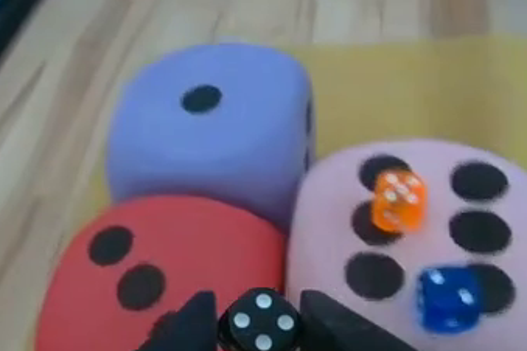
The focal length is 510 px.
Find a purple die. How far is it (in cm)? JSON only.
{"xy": [210, 131], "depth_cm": 19.6}
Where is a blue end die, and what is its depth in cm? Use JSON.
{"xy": [450, 298], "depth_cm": 12.8}
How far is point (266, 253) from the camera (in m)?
0.17
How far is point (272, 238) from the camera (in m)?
0.17
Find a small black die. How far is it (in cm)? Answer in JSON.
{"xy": [260, 326], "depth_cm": 10.1}
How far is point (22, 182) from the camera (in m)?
0.32
